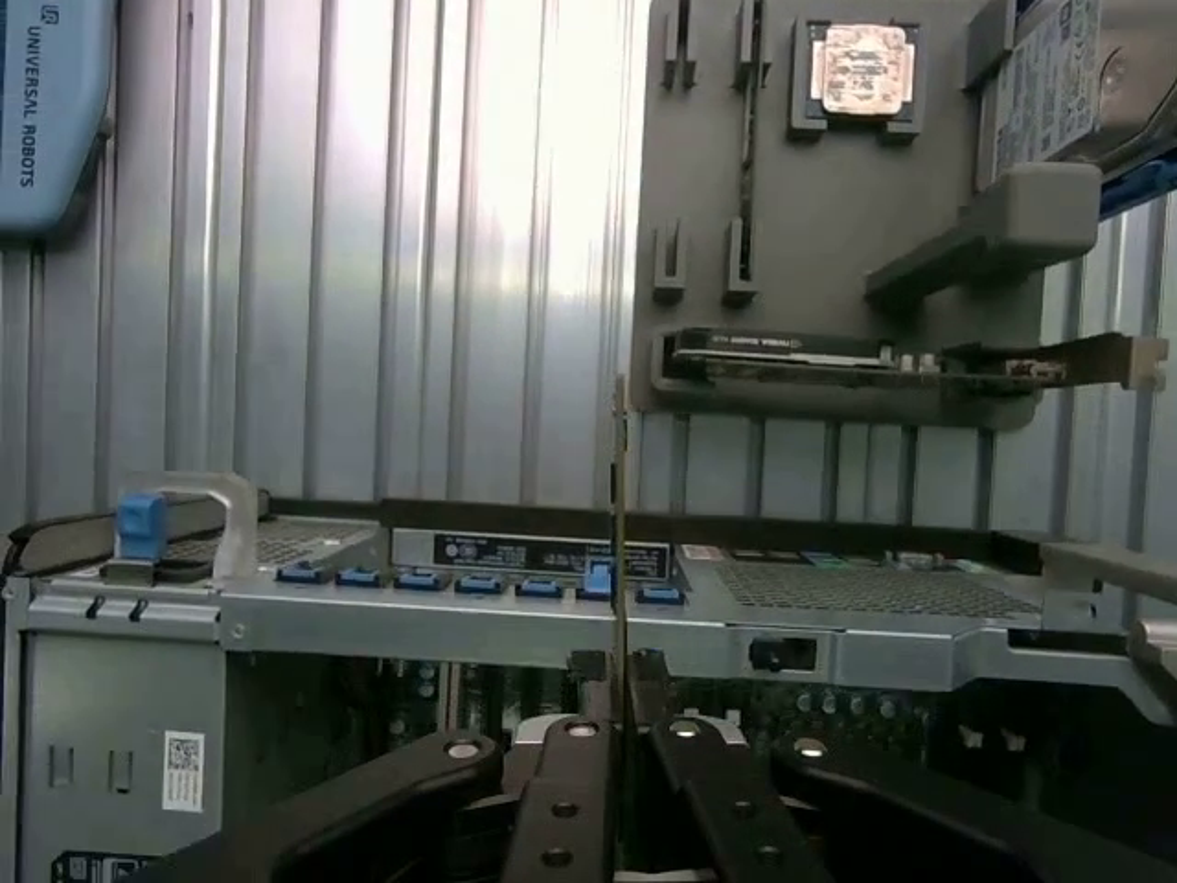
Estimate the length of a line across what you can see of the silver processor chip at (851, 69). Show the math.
Actual size ~ 4.9 cm
Edge pixels: (813, 69), (913, 69)
Size in the image = 913 - 813 = 100 px
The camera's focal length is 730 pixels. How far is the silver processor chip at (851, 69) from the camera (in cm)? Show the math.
Distance = focal length * actual size / size in the image = 730 * 4.9 / 100 = 35.8 cm
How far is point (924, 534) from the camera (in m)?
0.362
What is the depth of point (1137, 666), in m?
0.225
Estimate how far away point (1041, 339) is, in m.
0.374
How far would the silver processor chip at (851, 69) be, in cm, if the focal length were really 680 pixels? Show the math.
Distance = focal length * actual size / size in the image = 680 * 4.9 / 100 = 33.3 cm
